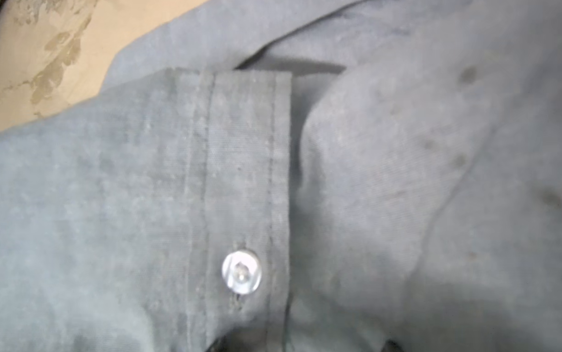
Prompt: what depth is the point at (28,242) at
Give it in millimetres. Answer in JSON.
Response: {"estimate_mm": 107}

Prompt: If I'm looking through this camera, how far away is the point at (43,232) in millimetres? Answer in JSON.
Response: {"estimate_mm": 105}

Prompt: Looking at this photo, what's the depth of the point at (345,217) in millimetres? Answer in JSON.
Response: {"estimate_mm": 100}

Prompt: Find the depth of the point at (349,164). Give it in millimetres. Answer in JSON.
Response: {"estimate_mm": 100}

